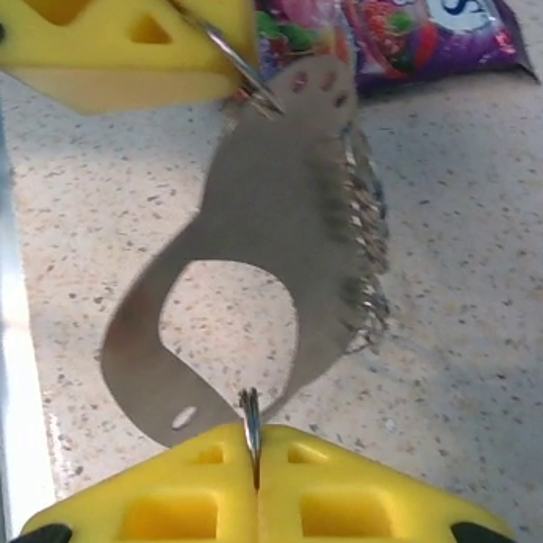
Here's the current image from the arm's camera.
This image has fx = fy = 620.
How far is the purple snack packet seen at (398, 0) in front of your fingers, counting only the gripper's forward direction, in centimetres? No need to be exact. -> Around 27 centimetres forward.
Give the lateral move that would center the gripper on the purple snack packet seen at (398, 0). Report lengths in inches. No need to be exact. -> I'd say 3 inches to the right.
